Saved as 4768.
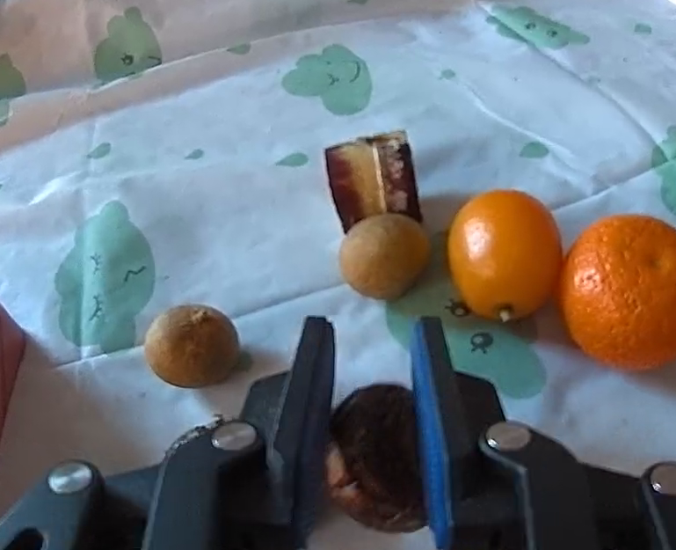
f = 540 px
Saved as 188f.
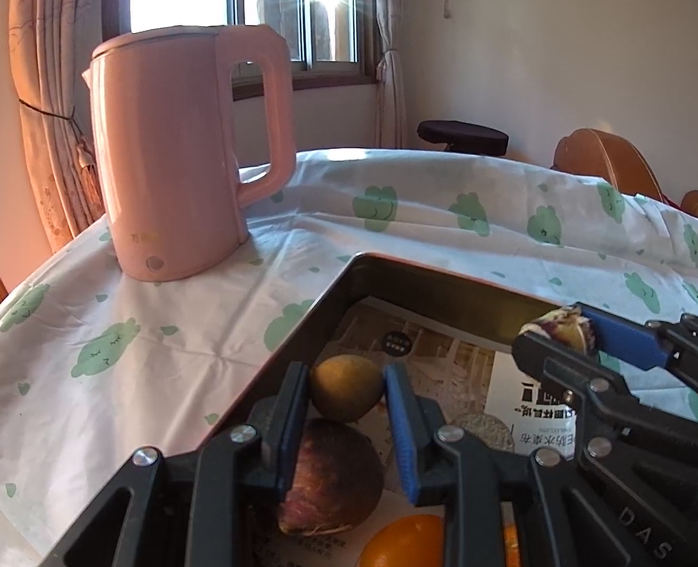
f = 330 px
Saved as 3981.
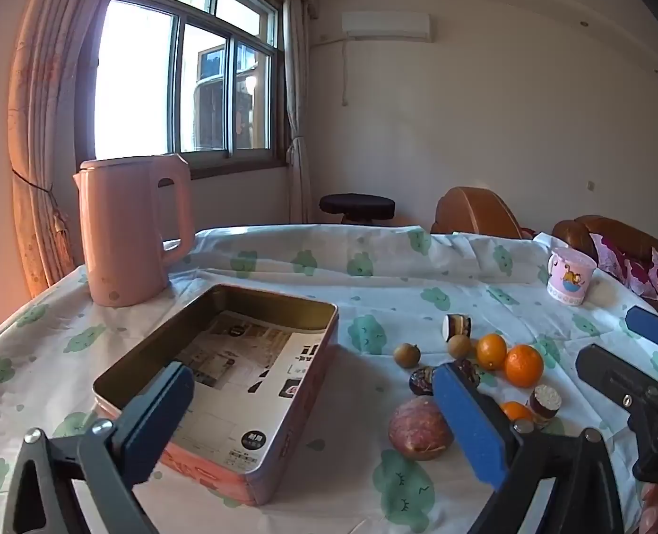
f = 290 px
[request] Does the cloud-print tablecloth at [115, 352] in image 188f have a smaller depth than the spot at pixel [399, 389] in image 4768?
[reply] No.
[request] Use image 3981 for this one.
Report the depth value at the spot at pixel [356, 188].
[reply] 255.1 cm.
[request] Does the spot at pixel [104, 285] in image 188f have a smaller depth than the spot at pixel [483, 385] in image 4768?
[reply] No.
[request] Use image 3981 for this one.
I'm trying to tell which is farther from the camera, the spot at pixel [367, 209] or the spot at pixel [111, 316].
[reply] The spot at pixel [367, 209].
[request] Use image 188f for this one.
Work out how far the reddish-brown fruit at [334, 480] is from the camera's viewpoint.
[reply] 9.1 cm.
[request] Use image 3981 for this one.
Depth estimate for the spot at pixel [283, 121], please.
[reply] 217.7 cm.
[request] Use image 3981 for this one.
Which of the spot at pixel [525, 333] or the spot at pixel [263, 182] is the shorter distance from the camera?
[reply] The spot at pixel [525, 333].
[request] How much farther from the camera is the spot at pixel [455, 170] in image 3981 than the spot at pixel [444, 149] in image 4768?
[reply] 204.8 cm.
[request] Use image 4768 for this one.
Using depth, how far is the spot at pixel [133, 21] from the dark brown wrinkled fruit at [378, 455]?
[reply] 29.1 cm.
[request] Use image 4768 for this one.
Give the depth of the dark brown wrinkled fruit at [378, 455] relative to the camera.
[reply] 11.0 cm.
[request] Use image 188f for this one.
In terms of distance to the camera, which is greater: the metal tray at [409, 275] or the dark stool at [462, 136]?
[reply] The dark stool.
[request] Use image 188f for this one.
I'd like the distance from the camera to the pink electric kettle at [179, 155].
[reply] 21.7 cm.
